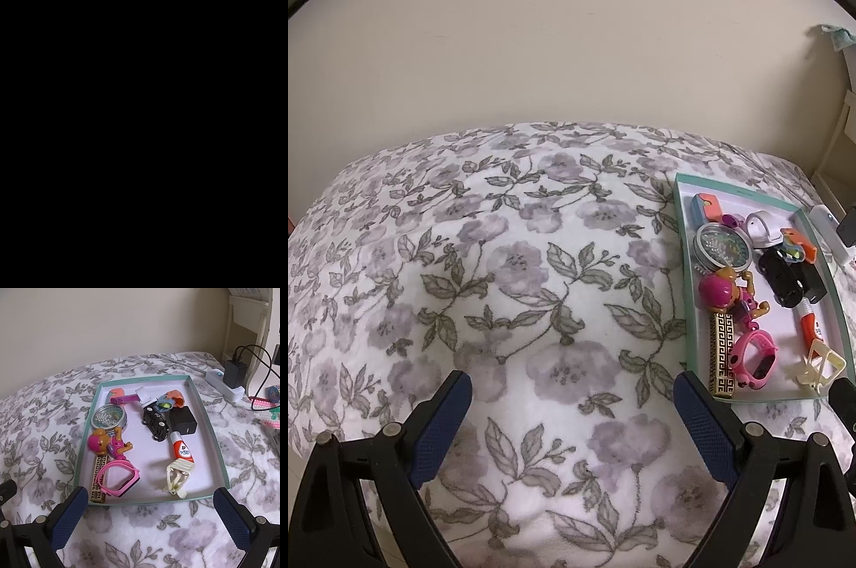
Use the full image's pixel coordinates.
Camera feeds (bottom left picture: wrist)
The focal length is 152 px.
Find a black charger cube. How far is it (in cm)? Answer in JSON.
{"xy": [183, 420], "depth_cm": 26.0}
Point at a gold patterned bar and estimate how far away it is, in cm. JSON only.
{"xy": [96, 489], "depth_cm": 21.3}
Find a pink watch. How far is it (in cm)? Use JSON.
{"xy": [120, 479], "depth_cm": 23.7}
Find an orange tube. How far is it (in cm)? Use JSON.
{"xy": [182, 451], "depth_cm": 23.5}
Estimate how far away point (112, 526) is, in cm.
19.5
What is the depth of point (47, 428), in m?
0.324
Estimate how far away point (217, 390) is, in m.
0.359
